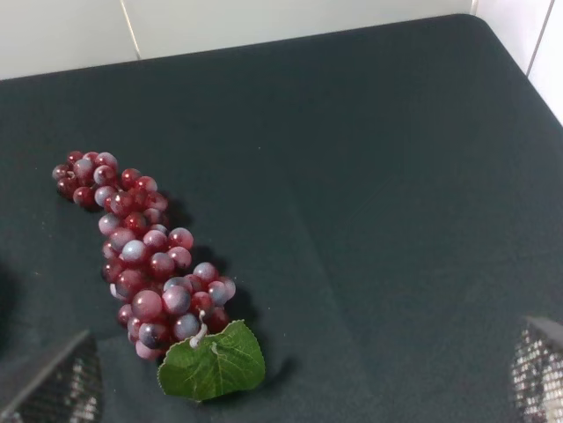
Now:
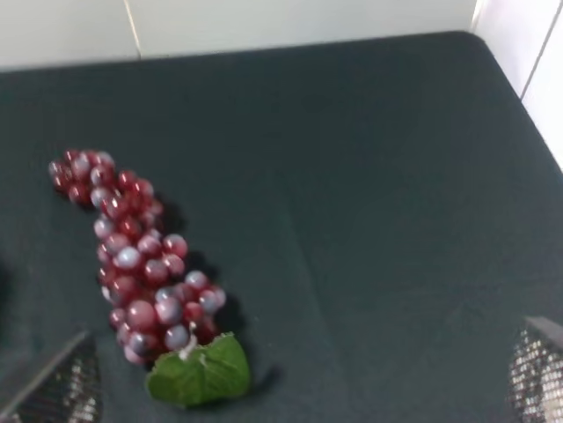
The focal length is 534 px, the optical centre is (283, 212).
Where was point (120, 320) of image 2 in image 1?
[128, 314]
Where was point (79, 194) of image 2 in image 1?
[83, 194]
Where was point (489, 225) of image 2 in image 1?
[504, 202]
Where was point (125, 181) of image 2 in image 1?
[128, 178]
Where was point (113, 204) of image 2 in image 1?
[117, 200]
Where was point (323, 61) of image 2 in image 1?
[323, 53]
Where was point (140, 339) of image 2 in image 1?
[148, 330]
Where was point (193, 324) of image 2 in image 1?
[202, 313]
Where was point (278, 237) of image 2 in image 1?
[286, 227]
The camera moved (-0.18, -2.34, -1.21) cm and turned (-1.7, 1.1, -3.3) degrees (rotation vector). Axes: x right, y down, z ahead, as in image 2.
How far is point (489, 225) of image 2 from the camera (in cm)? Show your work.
In image 1: (504, 202)
Lens distortion: small
Without the rotation = (504, 202) rotated by (1.7, -1.1, 3.3) degrees = (493, 199)
Shift in y = 199 - 225 = -26 px
Pixels from centre = 199 - 212 = -13 px
Depth = (focal length * move down - pixels from centre * move ahead) / shift = (534 * (-2.34) - (-13) * (-1.21)) / (-26) = (-1249.56 - 15.73) / (-26) = -1265.29 / (-26) = 48.7 cm
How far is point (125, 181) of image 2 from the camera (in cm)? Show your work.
In image 1: (128, 178)
Lens distortion: small
Without the rotation = (128, 178) rotated by (1.7, -1.1, 3.3) degrees = (119, 153)
Shift in y = 153 - 181 = -28 px
Pixels from centre = 153 - 212 = -59 px
Depth = (focal length * move down - pixels from centre * move ahead) / shift = (534 * (-2.34) - (-59) * (-1.21)) / (-28) = (-1249.56 - 71.39) / (-28) = -1320.95 / (-28) = 47.2 cm
